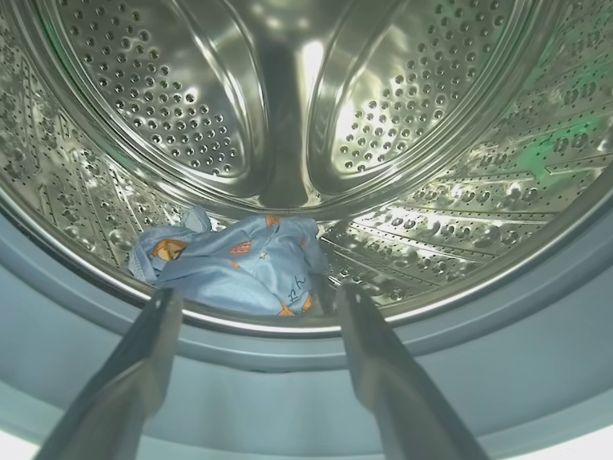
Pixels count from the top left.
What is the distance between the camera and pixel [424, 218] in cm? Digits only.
43.7
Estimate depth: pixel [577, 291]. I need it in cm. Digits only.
18.7
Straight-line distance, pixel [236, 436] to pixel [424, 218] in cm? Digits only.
32.4
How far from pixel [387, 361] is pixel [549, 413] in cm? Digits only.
12.5
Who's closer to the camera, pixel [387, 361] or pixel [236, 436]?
pixel [387, 361]
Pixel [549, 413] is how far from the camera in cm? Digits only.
16.9
